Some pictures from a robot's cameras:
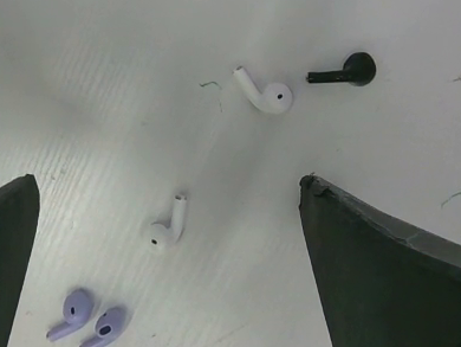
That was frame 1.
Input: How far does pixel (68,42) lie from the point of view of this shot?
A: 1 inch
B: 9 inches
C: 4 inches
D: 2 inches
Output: B
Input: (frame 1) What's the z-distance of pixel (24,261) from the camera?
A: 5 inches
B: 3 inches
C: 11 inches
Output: A
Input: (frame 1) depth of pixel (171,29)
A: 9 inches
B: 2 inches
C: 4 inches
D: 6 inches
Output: A
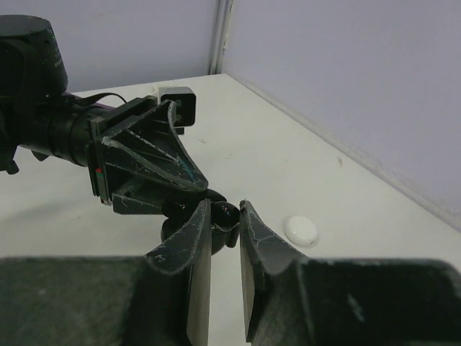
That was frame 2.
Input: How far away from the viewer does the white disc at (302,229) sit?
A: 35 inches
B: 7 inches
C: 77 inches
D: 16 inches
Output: D
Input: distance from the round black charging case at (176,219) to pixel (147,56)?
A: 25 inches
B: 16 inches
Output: A
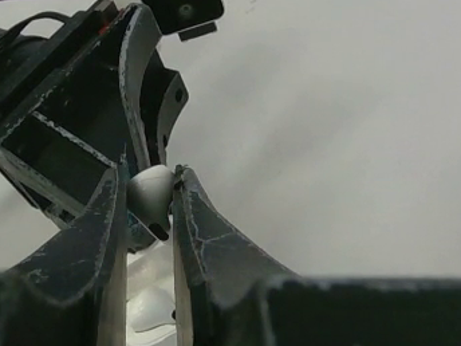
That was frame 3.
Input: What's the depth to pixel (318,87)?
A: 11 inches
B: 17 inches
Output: B
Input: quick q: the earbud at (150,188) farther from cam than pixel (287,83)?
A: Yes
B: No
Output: B
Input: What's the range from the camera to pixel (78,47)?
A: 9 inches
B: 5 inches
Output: A
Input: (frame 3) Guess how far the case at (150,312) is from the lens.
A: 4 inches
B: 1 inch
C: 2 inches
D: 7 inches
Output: D
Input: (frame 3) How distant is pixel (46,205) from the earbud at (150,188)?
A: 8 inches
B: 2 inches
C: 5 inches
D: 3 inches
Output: C
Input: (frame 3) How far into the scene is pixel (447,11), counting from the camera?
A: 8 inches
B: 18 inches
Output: B
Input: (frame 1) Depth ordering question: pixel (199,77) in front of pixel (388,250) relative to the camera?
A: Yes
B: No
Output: B
